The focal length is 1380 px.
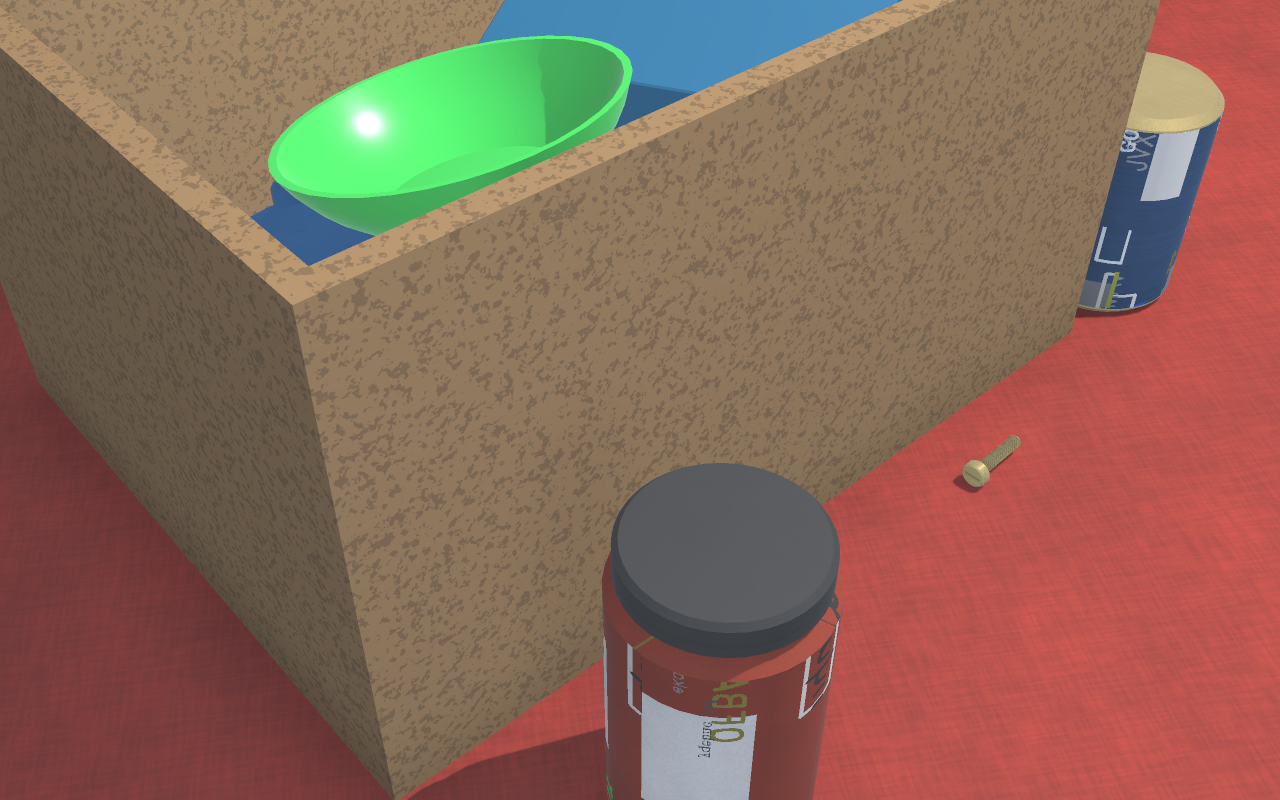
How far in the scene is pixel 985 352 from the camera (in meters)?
0.63

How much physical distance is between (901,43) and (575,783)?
0.28 metres

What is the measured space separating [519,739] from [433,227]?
22.0 cm

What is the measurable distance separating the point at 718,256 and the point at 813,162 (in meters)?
0.05

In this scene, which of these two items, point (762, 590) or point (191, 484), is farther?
point (191, 484)

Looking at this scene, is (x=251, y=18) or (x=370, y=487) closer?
(x=370, y=487)

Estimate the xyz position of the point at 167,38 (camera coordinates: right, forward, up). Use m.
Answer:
(-0.204, 0.595, 0.156)

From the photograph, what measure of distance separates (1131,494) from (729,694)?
0.930 feet

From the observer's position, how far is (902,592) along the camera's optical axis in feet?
1.83

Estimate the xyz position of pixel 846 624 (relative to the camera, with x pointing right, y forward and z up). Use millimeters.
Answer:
(82, 544, -89)

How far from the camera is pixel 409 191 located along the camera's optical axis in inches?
16.90

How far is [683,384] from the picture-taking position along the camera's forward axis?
1.550ft

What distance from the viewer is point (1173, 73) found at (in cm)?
65.5

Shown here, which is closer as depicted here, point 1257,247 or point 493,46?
point 493,46

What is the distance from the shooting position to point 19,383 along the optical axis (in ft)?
2.14

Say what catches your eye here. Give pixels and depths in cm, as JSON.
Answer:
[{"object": "bolt", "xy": [982, 467], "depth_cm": 59.5}]

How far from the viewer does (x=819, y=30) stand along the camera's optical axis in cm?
56.2

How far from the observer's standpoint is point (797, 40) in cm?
56.0
